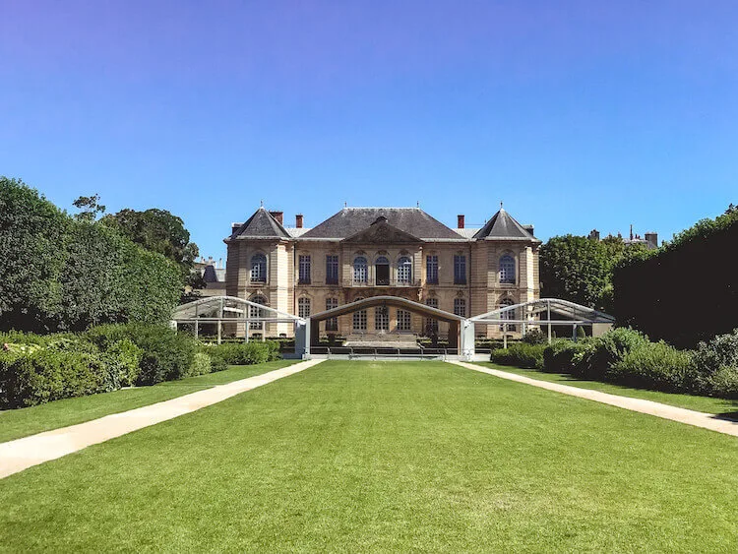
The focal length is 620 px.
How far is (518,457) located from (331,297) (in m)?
46.6

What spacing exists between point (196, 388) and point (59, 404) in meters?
3.76

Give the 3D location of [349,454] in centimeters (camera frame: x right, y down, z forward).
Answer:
(-21, 192, 668)

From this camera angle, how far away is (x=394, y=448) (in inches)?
276

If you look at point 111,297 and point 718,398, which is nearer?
point 718,398

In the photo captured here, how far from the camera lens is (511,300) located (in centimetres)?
5125

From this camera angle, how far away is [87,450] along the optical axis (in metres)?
7.09

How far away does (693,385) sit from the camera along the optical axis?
14.2 meters

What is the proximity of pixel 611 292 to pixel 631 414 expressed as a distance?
39.2 meters

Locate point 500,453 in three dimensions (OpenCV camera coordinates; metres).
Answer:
(1.43, 1.92, 6.71)

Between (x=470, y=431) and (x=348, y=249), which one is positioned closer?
(x=470, y=431)

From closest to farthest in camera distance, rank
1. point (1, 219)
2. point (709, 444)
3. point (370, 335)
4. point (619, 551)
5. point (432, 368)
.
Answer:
point (619, 551), point (709, 444), point (1, 219), point (432, 368), point (370, 335)

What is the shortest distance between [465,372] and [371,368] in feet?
13.6

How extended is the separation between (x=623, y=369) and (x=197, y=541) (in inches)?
617

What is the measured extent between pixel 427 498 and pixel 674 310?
23.4 m

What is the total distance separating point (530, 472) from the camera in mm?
5840

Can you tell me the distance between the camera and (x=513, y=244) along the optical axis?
168ft

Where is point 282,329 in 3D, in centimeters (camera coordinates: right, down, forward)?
(-714, 433, 5103)

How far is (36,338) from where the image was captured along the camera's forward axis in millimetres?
15148

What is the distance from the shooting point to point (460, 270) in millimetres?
52969

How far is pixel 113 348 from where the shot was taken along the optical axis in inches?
623

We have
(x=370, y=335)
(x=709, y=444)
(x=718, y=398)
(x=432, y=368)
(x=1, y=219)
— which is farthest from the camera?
(x=370, y=335)

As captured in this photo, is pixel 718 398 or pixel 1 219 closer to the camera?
pixel 718 398
